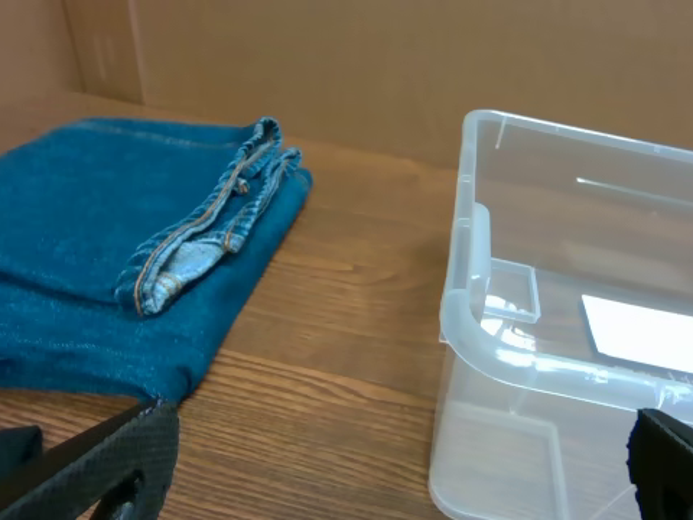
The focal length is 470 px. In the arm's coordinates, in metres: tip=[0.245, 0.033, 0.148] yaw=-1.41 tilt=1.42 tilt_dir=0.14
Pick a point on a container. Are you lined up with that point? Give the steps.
Container: pixel (498, 455)
Where the gripper would land if lowered vertically: below the image
Offset right in the image ≈ 0.058 m
Offset up in the image ≈ 0.058 m
Image right, in the arm's axes = (cos(yaw), sin(yaw)) = (cos(-1.41), sin(-1.41)) = (0.160, -0.987)
Image up, in the arm's axes = (-sin(yaw), cos(yaw)) = (0.987, 0.160)
Move = offset right × image right + offset up × image up = 0.058 × (0.160, -0.987) + 0.058 × (0.987, 0.160) = (0.067, -0.048) m
Target = tip + move = (0.245, 0.033) + (0.067, -0.048) = (0.312, -0.015) m
Distance to move = √(0.067² + (-0.048)²) = 0.082 m
Lined up (within 0.02 m)? 0.082 ≥ 0.02, so no
